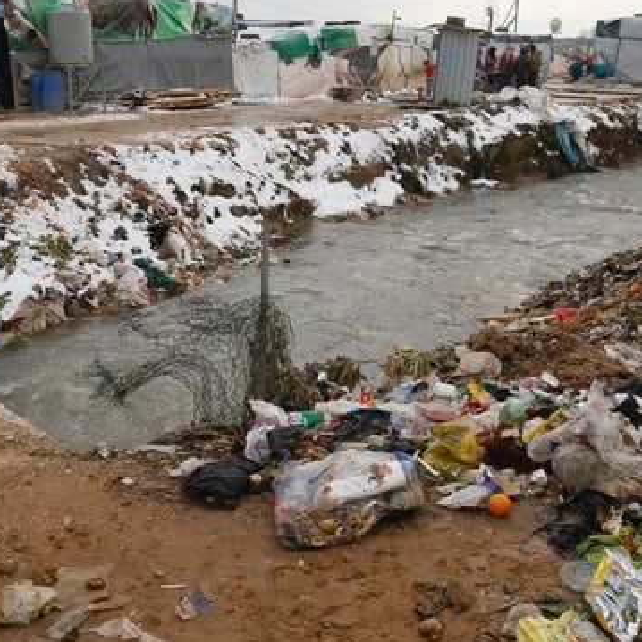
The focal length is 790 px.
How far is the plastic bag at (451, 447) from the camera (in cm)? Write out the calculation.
Opposite edges: (420, 454), (482, 454)
Physical span ≈ 31.5 cm
Apparent span = 482 − 420 = 62 px
Distance from the camera = focal length × physical span / apparent span = 790 × 31.5 / 62 = 401.4 cm
